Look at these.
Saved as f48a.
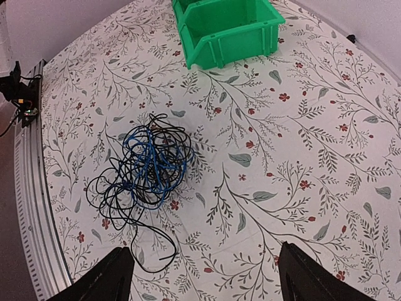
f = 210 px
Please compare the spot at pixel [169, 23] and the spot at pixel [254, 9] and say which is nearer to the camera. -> The spot at pixel [254, 9].
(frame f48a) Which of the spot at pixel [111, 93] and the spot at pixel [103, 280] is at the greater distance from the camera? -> The spot at pixel [111, 93].
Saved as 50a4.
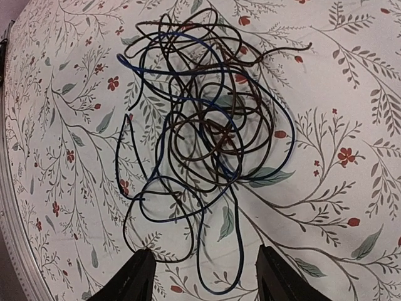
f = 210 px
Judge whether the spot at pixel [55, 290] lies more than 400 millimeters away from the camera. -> No.
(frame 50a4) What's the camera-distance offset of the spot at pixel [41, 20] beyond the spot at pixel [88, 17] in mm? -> 69 millimeters.
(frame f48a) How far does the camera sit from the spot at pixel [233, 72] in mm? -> 359 millimeters.
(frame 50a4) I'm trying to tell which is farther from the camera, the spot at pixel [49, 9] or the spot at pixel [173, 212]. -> The spot at pixel [49, 9].
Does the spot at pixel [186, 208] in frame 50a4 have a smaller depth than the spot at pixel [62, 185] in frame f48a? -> Yes.
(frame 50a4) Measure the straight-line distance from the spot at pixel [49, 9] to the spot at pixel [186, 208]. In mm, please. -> 471 millimeters.
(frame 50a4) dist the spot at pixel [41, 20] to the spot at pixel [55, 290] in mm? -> 502 millimeters.
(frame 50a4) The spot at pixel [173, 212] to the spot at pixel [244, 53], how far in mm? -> 139 millimeters.
